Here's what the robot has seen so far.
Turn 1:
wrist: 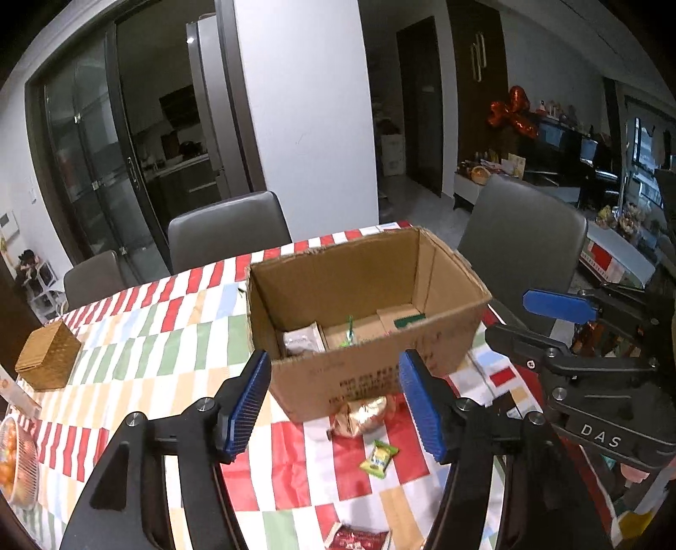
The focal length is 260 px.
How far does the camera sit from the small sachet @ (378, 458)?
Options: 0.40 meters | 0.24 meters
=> 0.24 meters
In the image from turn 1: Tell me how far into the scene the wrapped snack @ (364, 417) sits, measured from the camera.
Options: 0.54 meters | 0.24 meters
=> 0.24 meters
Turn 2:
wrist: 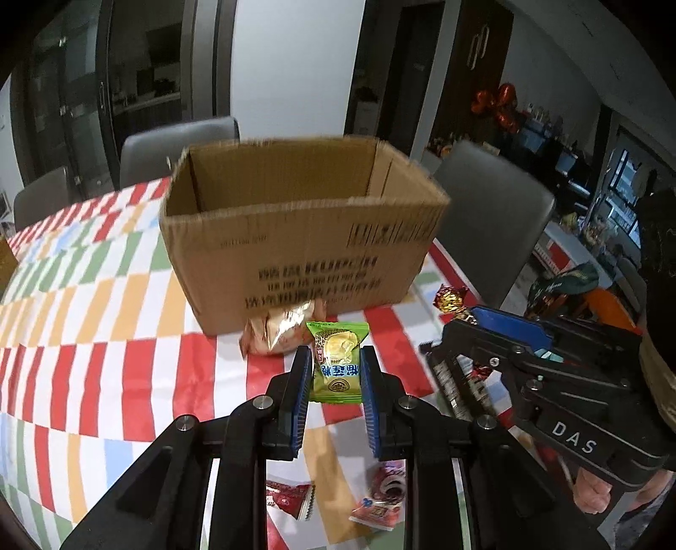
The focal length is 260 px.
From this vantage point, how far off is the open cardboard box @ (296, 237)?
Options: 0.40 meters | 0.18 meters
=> 0.18 meters
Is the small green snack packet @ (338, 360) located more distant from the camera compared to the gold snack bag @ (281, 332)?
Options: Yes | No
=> No
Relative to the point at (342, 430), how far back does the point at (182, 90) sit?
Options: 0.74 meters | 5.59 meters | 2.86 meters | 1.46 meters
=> 0.74 meters
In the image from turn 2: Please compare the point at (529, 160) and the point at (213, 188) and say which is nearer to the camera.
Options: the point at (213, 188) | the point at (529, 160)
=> the point at (213, 188)
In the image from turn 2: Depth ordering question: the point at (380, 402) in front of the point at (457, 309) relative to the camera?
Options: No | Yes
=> Yes
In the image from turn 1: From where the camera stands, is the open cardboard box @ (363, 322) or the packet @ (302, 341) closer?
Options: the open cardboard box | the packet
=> the packet
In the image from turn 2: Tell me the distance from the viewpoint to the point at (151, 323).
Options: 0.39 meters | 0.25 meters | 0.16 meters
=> 0.25 meters
